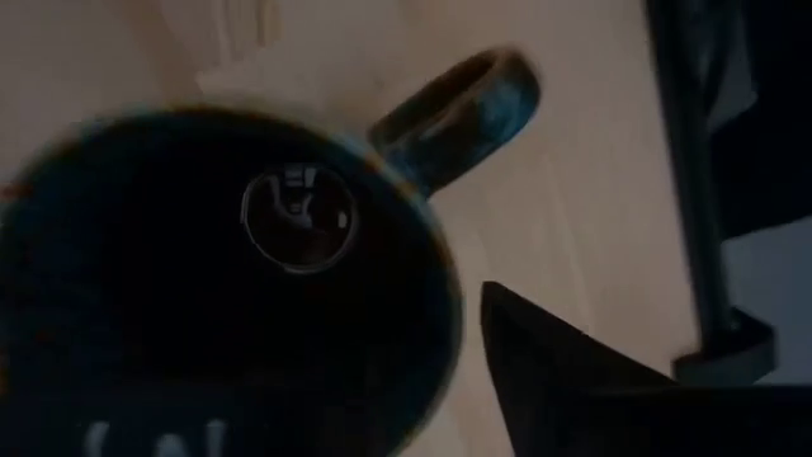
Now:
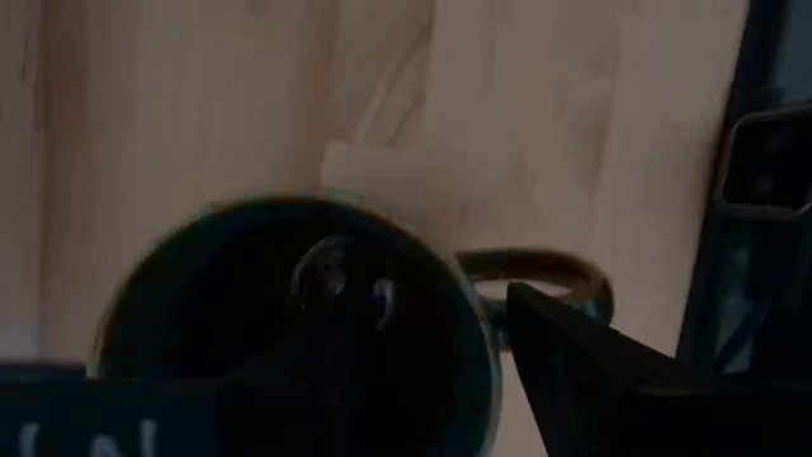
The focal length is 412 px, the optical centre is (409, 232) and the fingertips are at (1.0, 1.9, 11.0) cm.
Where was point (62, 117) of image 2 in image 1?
out of view
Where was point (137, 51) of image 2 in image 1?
out of view
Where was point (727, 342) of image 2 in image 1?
[709, 65]
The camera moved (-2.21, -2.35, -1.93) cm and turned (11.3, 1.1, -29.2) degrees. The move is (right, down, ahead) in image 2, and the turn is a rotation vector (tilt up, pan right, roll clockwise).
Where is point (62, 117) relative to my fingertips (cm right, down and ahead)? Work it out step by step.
In image 1: out of view, so can't triangulate
Depth by eye ≈ 20.0 cm
Right of the camera ≈ -17.0 cm
Down from the camera ≈ -5.7 cm
Offset = (right, down, depth) - fingertips = (-17.0, -5.7, 20.0) - (1.0, 1.9, 11.0) = (-18.0, -7.6, 9.0) cm
Between the fingers? no
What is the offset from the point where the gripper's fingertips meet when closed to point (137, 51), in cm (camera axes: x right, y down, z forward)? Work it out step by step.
In image 1: out of view, so can't triangulate
Depth by eye ≈ 19.6 cm
Right of the camera ≈ -13.1 cm
Down from the camera ≈ -8.7 cm
Offset = (right, down, depth) - fingertips = (-13.1, -8.7, 19.6) - (1.0, 1.9, 11.0) = (-14.1, -10.6, 8.6) cm
Between the fingers? no
